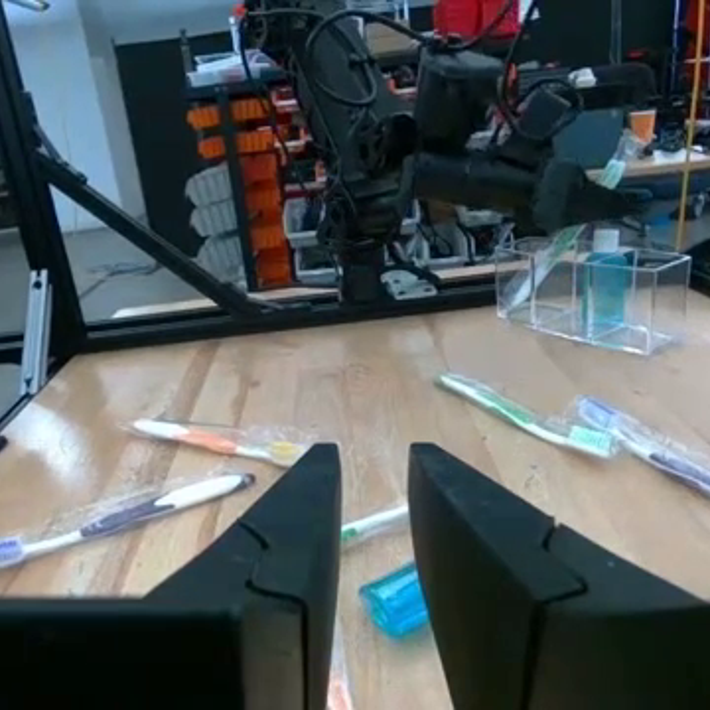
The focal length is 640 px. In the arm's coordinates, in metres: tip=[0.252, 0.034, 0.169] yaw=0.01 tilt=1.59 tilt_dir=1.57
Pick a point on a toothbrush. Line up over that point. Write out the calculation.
Toothbrush: pixel (2, 553)
Going straight down, the gripper lands: below the picture
Offset right in the picture ≈ -0.229 m
Offset up in the picture ≈ 0.236 m
Picture right, in the arm's axes = (cos(yaw), sin(yaw)) = (cos(0.01), sin(0.01)) = (1.000, 0.010)
Picture up, in the arm's axes = (-sin(yaw), cos(yaw)) = (-0.010, 1.000)
Move = offset right * picture right + offset up * picture up = -0.229 * (1.000, 0.010) + 0.236 * (-0.010, 1.000) = (-0.231, 0.234) m
Target = tip + move = (0.252, 0.034) + (-0.231, 0.234) = (0.021, 0.268) m
Distance to move = sqrt((-0.231)^2 + 0.234^2) = 0.329 m
Lined up to begin with (within 0.02 m)? 0.329 >= 0.02, so no
